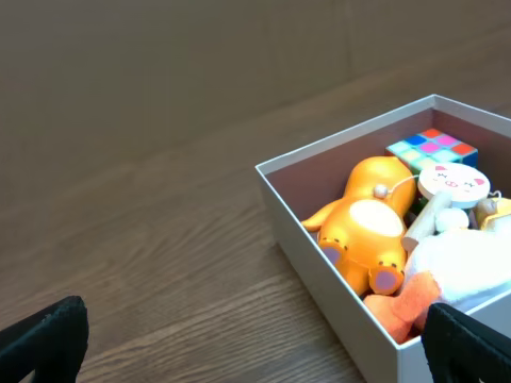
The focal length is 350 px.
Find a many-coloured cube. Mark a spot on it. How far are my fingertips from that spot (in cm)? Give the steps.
Where the fingertips would meet: at (254, 314), depth ~ 9.5 cm
Many-coloured cube: at (428, 148), depth ~ 31.9 cm
Forward = object depth - fingertip depth = 31.9 - 9.5 = 22.4 cm
Right of the fingertips ~ 15.9 cm
Down from the fingertips ~ -7.5 cm
Straight-line distance = sqrt(forward**2 + right**2 + down**2) = sqrt(22.4**2 + 15.9**2 + (-7.5)**2) = 28.5 cm
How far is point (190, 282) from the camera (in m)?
0.34
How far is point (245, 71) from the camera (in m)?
0.56
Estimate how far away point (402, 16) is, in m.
0.59
